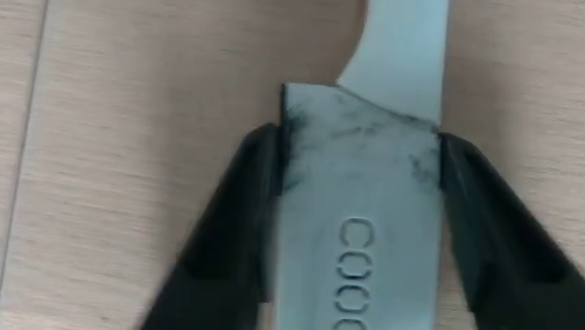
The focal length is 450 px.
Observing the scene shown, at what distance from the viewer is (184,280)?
0.259ft

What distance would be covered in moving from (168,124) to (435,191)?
0.09 m

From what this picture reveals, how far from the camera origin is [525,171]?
151 millimetres

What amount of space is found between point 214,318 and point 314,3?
0.12 metres

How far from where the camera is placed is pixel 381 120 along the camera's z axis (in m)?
0.12

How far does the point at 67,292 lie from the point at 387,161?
11.5 centimetres

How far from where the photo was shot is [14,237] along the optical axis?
0.15 metres

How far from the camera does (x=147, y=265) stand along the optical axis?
153 mm

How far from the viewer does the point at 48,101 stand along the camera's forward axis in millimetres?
156

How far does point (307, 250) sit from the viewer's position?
0.387ft

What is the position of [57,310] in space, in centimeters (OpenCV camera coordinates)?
(-7.7, 4.8, 15.3)

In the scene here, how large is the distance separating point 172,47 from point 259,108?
37 millimetres

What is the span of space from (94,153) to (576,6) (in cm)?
17.2

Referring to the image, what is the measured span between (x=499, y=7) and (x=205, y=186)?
0.12 m

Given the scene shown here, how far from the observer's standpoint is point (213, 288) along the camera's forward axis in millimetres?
78

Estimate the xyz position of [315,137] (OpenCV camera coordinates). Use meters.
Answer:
(0.006, -0.008, 0.118)

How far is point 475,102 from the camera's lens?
0.491 feet

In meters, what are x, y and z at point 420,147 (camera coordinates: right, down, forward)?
(0.034, -0.005, 0.116)
